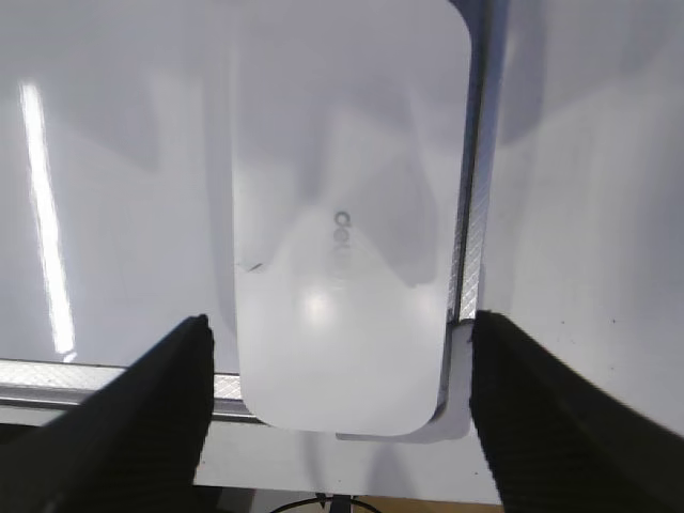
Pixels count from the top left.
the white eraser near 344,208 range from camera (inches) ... 5.5
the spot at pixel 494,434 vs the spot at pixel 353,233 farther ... spot at pixel 353,233
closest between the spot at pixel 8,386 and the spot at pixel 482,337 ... spot at pixel 482,337
